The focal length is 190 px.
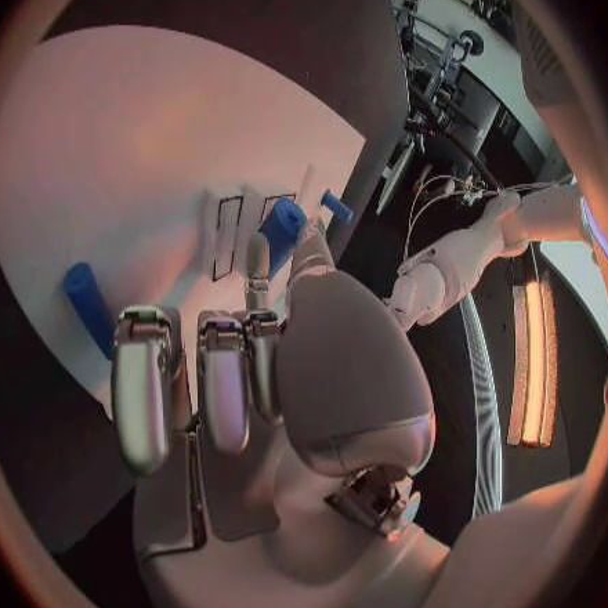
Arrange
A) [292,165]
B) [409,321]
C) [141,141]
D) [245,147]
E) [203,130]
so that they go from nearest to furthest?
1. [141,141]
2. [203,130]
3. [245,147]
4. [292,165]
5. [409,321]

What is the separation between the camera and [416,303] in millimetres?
296

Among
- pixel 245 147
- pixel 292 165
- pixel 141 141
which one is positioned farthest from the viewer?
pixel 292 165

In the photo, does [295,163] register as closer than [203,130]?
No

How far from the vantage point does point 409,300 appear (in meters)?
0.298

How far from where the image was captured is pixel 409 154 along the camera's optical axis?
4.061 ft

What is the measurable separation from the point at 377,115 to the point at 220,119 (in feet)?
1.004

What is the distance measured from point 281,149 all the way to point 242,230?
6.1 cm

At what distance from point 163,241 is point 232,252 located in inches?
2.09

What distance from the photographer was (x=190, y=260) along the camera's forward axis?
0.113 metres

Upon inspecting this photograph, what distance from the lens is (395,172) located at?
1.338 m

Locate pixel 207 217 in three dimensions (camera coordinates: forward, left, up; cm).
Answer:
(10.4, 6.1, 4.4)

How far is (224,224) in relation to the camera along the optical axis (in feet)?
0.356

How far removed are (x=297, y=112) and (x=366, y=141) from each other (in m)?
0.223

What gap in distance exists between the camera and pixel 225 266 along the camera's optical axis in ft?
0.444

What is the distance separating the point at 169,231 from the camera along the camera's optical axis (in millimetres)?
87

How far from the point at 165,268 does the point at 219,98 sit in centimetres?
8.8

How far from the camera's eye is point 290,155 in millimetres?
139

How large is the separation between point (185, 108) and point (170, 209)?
4.4 centimetres

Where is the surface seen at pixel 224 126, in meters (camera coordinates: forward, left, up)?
(0.079, 0.043, 0.079)

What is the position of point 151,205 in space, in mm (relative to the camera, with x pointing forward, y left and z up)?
(69, 77, 40)

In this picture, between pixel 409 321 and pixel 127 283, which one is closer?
pixel 127 283

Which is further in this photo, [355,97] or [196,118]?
[355,97]
